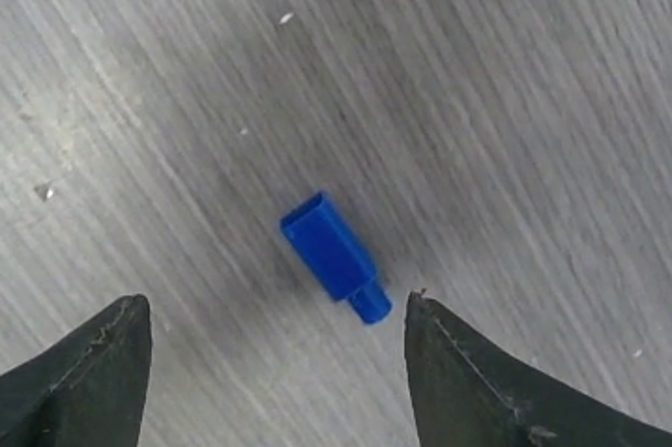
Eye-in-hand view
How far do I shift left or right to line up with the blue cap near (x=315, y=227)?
1.0 cm to the right.

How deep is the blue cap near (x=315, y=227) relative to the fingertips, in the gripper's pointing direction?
2.6 cm.

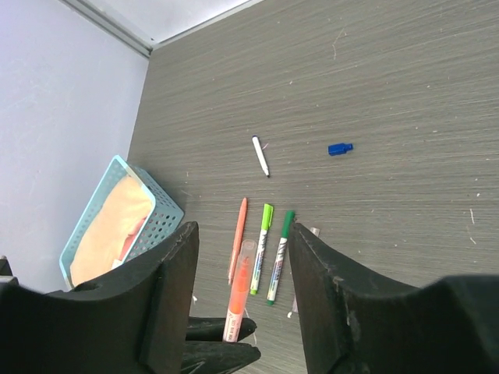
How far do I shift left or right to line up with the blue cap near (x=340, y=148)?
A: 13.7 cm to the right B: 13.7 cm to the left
A

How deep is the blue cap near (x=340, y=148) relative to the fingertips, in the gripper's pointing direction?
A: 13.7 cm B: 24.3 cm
B

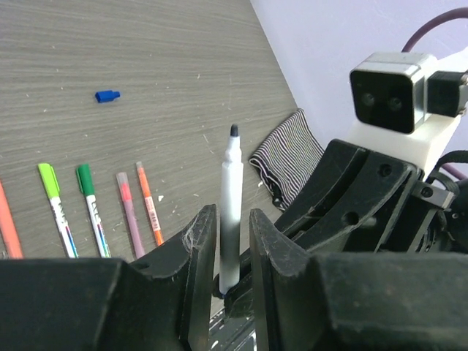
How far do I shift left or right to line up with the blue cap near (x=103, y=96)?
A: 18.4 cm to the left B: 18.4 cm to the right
A

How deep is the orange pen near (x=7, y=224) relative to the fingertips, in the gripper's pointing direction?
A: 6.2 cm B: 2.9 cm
A

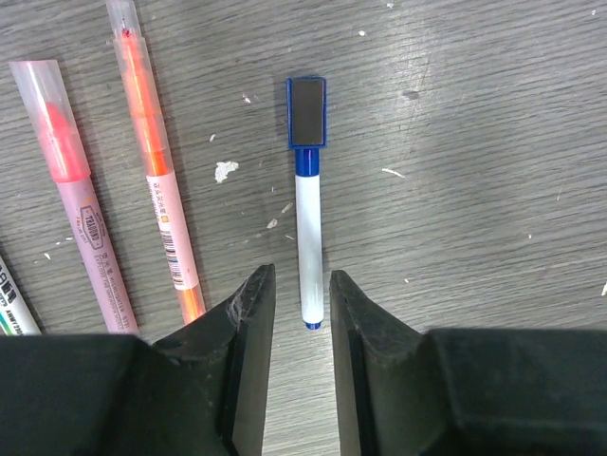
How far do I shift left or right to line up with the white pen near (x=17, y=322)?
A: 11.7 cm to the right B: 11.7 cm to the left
B

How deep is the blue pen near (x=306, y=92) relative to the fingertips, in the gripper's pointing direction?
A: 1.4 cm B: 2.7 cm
B

